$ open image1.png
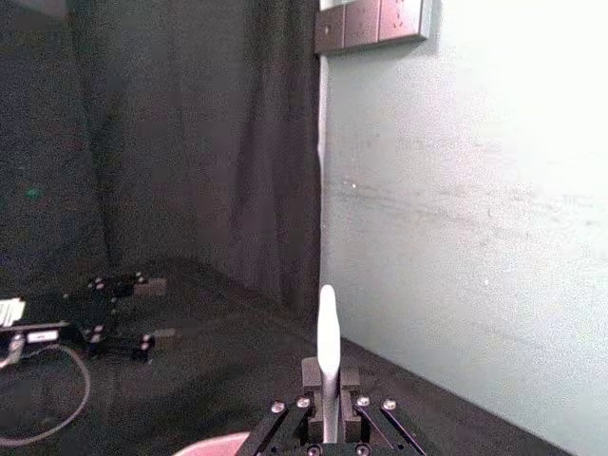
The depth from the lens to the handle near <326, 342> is 0.145 m.
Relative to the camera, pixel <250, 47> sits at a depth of 0.809 m.
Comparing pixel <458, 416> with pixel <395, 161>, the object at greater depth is pixel <395, 161>.
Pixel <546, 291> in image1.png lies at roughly 0.620 m from the camera.
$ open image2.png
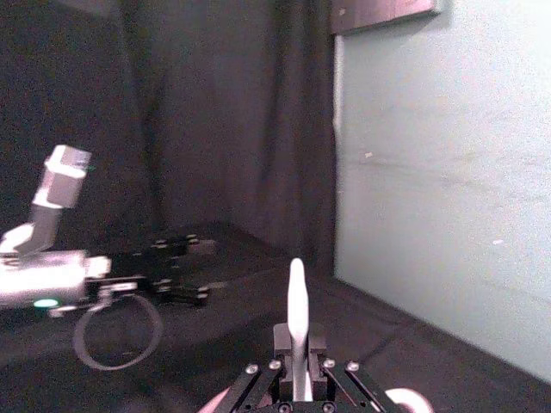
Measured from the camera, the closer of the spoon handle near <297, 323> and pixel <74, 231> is the spoon handle near <297, 323>.
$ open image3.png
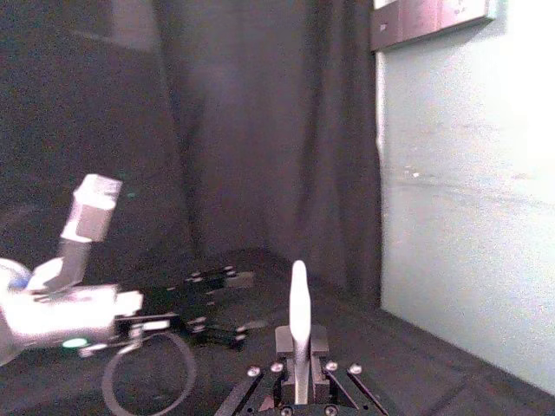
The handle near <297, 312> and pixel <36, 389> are 0.454 m apart.
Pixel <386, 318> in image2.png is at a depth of 0.490 m.
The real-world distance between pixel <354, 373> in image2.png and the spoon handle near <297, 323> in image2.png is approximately 0.031 m.
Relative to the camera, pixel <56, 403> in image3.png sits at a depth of 0.398 m.
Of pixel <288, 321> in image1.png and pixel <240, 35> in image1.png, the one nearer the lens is pixel <288, 321> in image1.png.
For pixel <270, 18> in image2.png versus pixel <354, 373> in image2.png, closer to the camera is pixel <354, 373> in image2.png.
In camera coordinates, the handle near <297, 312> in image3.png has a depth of 0.146 m.
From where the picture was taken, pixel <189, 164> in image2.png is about 0.854 m away.
